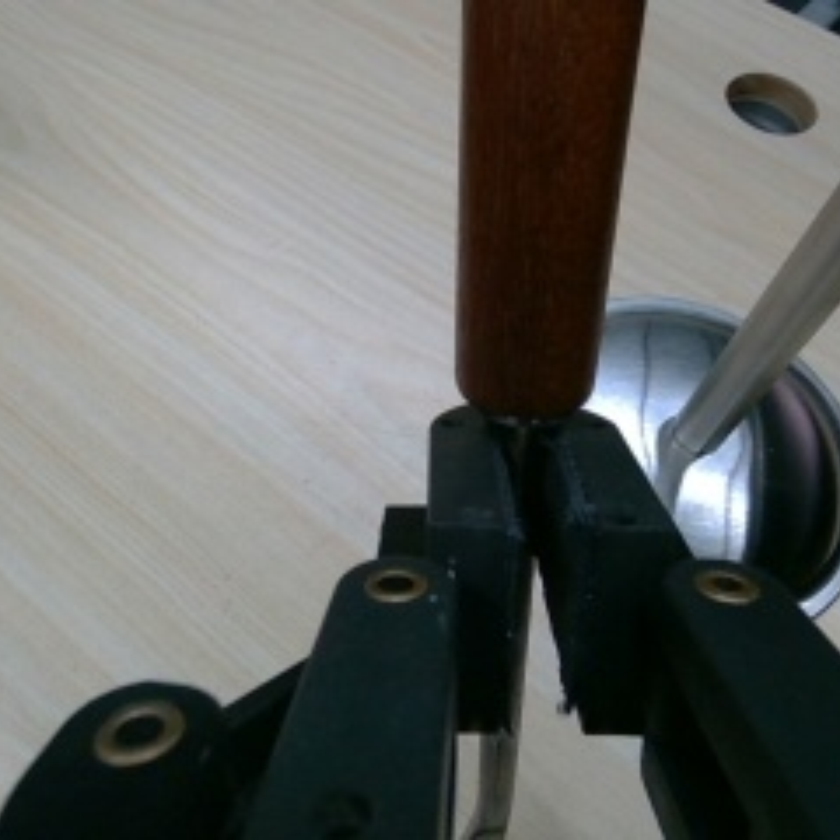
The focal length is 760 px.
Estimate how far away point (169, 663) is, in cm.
24.3
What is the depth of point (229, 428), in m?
0.28
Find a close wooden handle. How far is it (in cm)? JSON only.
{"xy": [547, 47], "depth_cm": 7.0}
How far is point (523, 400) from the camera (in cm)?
9.2
